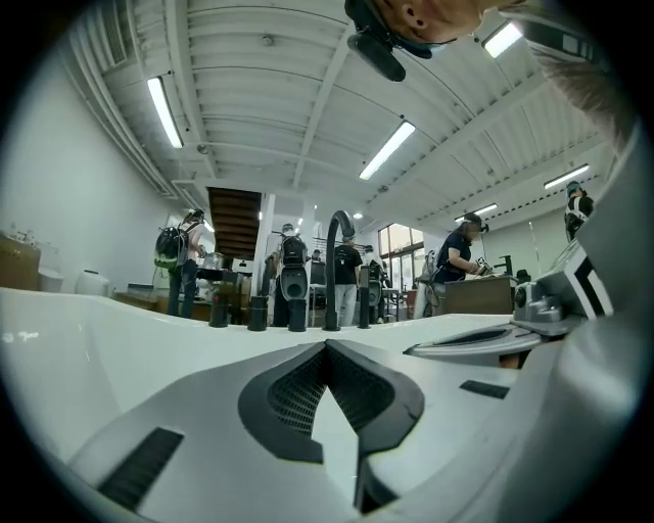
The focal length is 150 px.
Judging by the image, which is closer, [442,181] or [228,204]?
[442,181]

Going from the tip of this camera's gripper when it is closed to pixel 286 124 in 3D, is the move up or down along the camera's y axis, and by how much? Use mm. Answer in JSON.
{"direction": "up", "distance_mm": 1946}

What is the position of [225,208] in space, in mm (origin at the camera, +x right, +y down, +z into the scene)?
(-2411, -1270, 3165)

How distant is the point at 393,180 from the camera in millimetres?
2684

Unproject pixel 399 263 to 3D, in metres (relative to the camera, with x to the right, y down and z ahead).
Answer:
(2.559, 0.024, 5.204)

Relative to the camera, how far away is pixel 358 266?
88.10 inches

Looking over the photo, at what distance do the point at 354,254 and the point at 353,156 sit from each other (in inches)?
64.09

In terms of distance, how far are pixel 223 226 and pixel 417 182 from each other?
458.2 cm

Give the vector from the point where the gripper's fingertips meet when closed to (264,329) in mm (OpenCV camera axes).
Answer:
(-159, 108, 229)

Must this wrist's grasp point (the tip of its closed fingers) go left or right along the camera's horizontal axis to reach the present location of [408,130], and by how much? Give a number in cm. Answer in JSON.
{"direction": "right", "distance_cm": 94.0}

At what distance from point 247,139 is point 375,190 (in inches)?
102.36

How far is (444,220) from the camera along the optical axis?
378.9 centimetres

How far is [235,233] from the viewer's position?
3.721 m

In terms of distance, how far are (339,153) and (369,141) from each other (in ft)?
1.683

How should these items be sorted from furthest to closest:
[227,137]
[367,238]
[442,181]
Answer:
[367,238]
[442,181]
[227,137]

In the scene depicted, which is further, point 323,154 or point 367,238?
point 367,238

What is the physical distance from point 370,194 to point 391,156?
1.142 meters

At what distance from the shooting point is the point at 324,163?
219.1cm

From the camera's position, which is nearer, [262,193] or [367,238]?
[262,193]

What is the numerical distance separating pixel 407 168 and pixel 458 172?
1.031 metres

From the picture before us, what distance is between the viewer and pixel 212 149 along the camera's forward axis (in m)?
1.893

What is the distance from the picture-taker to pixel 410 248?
4.967 meters

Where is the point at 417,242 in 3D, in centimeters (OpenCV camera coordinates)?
(313.4, -68.9, 489.8)

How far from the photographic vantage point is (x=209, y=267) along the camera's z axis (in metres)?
2.903

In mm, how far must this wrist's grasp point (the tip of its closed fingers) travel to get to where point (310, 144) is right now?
2468

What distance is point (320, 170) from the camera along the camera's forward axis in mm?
2588

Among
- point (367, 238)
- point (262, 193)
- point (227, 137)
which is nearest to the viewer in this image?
point (227, 137)
